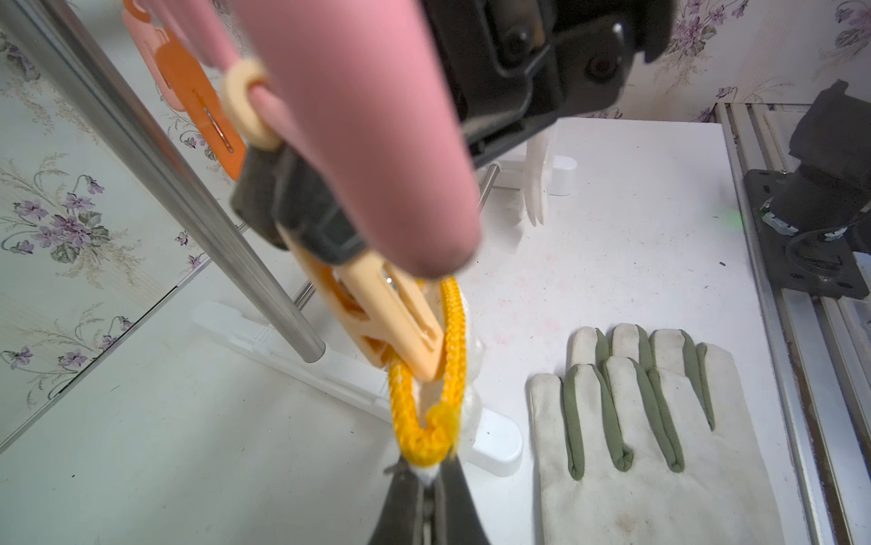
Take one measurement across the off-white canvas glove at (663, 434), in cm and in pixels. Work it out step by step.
True size ≈ 17.2 cm
Edge pixels: (533, 434), (754, 434)
Apparent size = 754 - 533 = 221 px
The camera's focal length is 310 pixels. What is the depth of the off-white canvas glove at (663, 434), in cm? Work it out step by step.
Distance from the camera = focal length · true size / apparent size = 310 · 17.2 / 221 = 24.1 cm
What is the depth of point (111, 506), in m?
0.28
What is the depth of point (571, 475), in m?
0.23
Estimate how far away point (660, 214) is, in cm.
41.3
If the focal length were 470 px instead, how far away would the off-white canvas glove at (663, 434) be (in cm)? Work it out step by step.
Distance from the camera = focal length · true size / apparent size = 470 · 17.2 / 221 = 36.6 cm
